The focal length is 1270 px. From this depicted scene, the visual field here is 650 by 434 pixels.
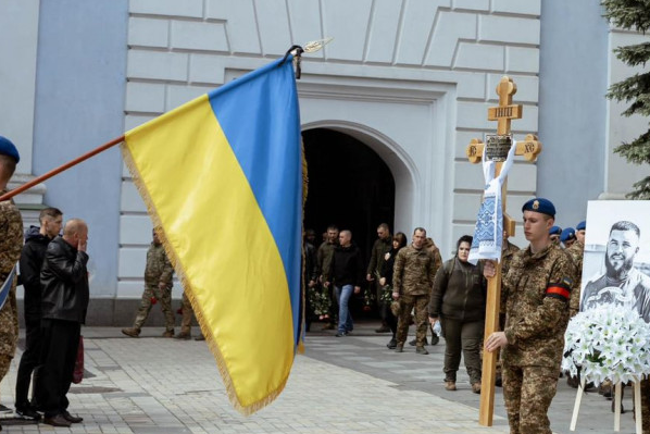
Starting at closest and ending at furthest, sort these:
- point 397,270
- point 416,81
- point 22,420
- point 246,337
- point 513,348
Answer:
1. point 246,337
2. point 513,348
3. point 22,420
4. point 397,270
5. point 416,81

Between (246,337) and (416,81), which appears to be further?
(416,81)

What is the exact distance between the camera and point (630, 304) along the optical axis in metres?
10.3

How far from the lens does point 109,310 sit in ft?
68.2

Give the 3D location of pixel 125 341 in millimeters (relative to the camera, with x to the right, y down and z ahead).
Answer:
(-3010, 1869, 19037)

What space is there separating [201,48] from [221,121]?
14761 mm

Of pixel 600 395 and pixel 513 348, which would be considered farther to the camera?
pixel 600 395

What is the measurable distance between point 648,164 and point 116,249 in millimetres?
9789

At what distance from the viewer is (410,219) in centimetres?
2299

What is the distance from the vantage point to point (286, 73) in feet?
22.9

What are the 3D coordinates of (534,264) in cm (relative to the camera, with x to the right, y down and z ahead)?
(130, 30, 799)

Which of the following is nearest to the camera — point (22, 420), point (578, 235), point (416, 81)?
point (22, 420)

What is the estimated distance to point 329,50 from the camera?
2176 centimetres

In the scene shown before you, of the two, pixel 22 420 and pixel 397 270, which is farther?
pixel 397 270

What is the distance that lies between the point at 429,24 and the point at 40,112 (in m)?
6.97

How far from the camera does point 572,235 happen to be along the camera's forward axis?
15.2m

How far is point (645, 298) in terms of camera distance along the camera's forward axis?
1021 centimetres

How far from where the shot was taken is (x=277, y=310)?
21.8 feet

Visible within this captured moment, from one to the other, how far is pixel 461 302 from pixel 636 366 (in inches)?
195

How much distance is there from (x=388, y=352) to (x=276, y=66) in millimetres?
12376

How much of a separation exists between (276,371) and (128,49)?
49.8ft

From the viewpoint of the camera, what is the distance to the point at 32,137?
2032cm

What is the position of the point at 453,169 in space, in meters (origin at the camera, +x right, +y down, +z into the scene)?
(2.27, -0.84, 22.67)
